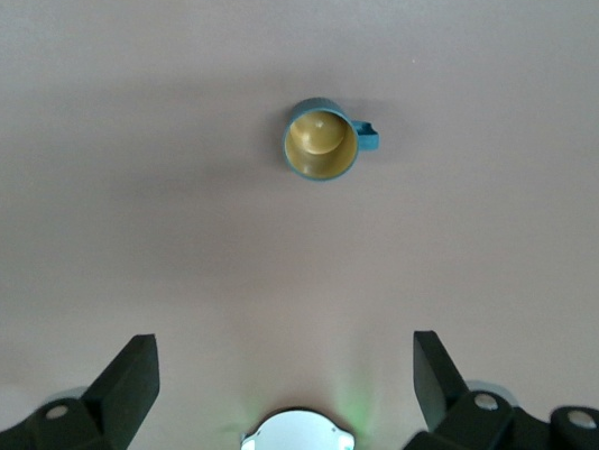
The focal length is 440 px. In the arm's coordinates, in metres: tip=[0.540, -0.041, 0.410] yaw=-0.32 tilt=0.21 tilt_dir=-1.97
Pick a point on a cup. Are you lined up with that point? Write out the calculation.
Cup: pixel (323, 141)
Going straight down, the gripper lands at: (307, 127)
Offset right in the picture ≈ 0.020 m
Offset up in the picture ≈ -0.019 m
Picture right, in the arm's axes = (cos(yaw), sin(yaw)) = (cos(-0.32), sin(-0.32)) = (0.949, -0.315)
Picture up, in the arm's axes = (-sin(yaw), cos(yaw)) = (0.315, 0.949)
Move = offset right * picture right + offset up * picture up = 0.020 * (0.949, -0.315) + (-0.019) * (0.315, 0.949) = (0.013, -0.024) m
New position = tip + move = (0.540, -0.041) + (0.013, -0.024) = (0.553, -0.065) m
Distance to move = sqrt(0.013^2 + (-0.024)^2) = 0.027 m
Lined up (within 0.02 m)? 0.027 >= 0.02, so no
